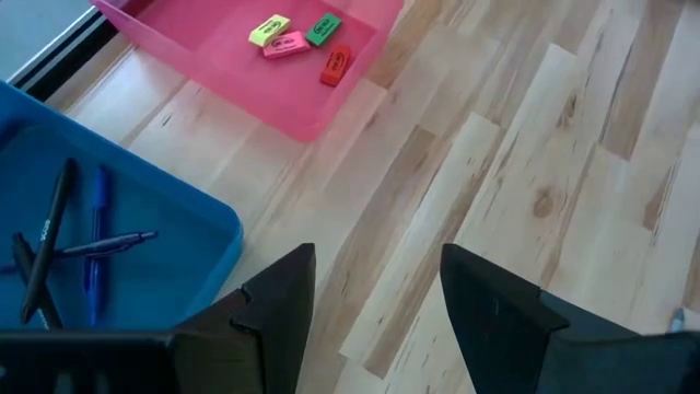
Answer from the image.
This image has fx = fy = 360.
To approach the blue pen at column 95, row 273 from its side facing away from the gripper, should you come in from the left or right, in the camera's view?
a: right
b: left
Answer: b
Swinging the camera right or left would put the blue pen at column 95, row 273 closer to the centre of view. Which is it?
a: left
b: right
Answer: a
